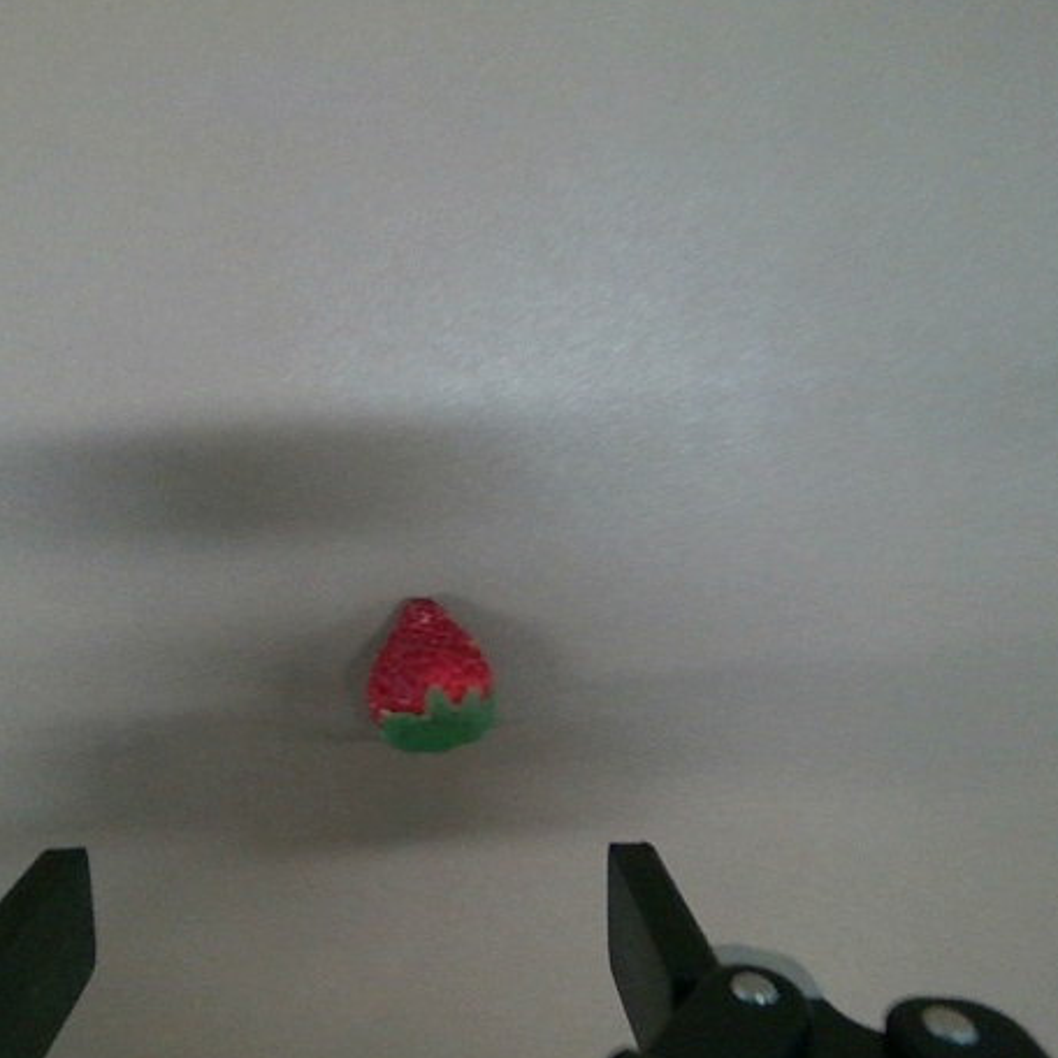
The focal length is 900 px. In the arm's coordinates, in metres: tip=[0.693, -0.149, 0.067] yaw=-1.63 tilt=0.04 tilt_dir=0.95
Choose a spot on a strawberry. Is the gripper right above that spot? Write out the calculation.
Strawberry: at (430, 690)
Going straight down, the gripper lands at: (378, 721)
Offset right in the picture ≈ 0.014 m
Offset up in the picture ≈ 0.017 m
Picture right, in the arm's axes = (cos(yaw), sin(yaw)) = (cos(-1.63), sin(-1.63)) = (-0.059, -0.998)
Picture up, in the arm's axes = (-sin(yaw), cos(yaw)) = (0.998, -0.059)
Move = offset right * picture right + offset up * picture up = 0.014 * (-0.059, -0.998) + 0.017 * (0.998, -0.059) = (0.016, -0.015) m
Target = tip + move = (0.693, -0.149) + (0.016, -0.015) = (0.709, -0.164) m
Length of the move = sqrt(0.016^2 + (-0.015)^2) = 0.022 m
Lined up (within 0.02 m)? 0.022 >= 0.02, so no
